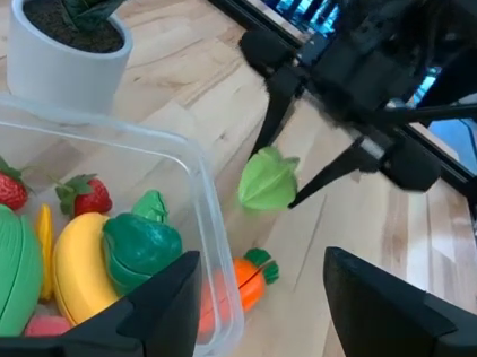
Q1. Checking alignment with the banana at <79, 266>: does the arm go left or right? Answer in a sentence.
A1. To grasp the banana at <79, 266>, the jaws have to slide left.

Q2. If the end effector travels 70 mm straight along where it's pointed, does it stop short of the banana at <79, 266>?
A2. Yes.

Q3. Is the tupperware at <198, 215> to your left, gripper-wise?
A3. Yes.

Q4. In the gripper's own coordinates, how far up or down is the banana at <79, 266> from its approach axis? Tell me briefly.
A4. Shift 5.6 cm down.

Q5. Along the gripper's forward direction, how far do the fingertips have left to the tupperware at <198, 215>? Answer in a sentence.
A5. Counting only the direction the gripper points, the tupperware at <198, 215> is ahead of the jaw tips by 14.8 cm.

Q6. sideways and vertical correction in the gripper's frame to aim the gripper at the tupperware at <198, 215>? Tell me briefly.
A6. Shift 3.2 cm left and 4.4 cm down.

